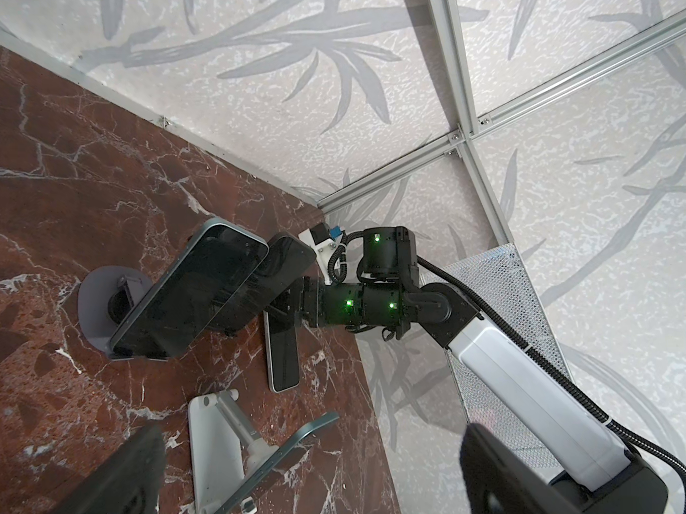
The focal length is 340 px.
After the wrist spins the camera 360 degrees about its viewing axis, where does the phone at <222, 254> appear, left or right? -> left
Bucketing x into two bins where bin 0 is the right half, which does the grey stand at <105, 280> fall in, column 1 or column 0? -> column 1
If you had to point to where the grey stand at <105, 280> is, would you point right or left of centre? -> left
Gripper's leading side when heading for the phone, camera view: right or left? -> left
